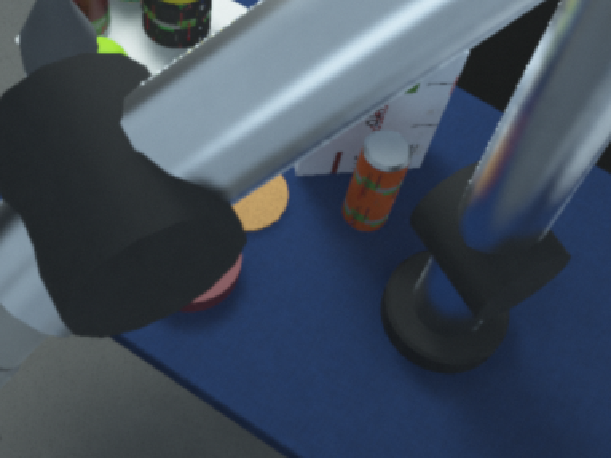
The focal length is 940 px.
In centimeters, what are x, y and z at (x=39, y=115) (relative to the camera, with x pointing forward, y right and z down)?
(46.7, -13.4, -5.7)

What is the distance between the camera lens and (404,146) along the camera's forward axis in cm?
97.9

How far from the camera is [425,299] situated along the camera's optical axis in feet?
3.159

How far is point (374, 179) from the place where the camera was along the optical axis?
3.222 ft

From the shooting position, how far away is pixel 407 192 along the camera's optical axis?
3.652 ft

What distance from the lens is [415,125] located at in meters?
1.051

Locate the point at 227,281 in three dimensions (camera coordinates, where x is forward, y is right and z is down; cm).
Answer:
(99.5, -8.3, 5.6)

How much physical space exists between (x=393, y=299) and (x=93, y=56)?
57.7cm

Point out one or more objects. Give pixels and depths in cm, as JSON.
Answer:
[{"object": "can", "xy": [377, 179], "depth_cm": 98.0}]

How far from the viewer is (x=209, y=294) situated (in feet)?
3.232

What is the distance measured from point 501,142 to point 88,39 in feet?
1.393

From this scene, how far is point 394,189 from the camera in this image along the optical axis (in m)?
1.003

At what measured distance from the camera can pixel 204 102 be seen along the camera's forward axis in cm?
45.3
